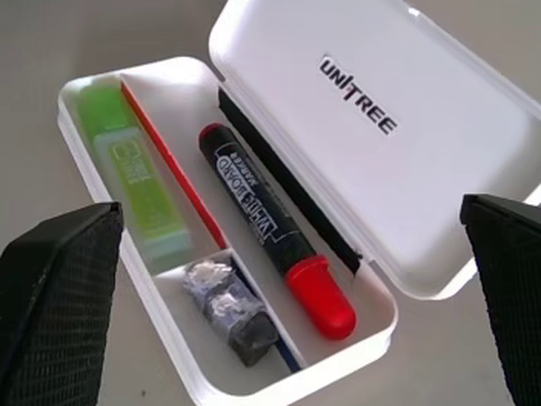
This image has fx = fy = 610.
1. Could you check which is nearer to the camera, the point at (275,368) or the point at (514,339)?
the point at (514,339)
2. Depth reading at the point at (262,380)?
23.2 cm
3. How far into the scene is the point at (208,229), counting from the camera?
26.9 cm
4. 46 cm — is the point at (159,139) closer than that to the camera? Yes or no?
yes
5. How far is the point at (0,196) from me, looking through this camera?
28.0 cm
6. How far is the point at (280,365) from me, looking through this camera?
23.5 cm
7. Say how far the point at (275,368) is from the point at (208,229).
6.8 cm
